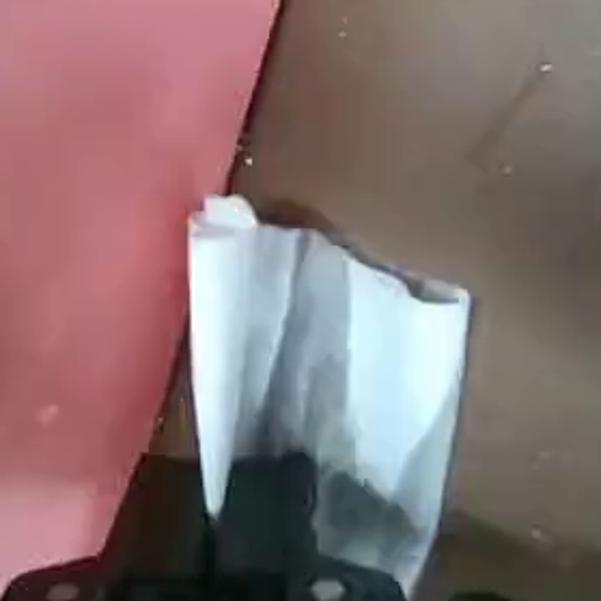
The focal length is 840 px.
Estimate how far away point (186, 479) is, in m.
0.139
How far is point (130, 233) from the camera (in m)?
0.146
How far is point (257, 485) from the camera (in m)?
0.137
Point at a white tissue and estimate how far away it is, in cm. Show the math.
Location: (328, 356)
Endpoints: (192, 343), (451, 442)
Apparent size = √((451 - 192)² + (442 - 343)²) = 277 px
Real size ≈ 4.9 cm
Distance from the camera = focal length × real size / apparent size = 840 × 4.9 / 277 = 14.9 cm
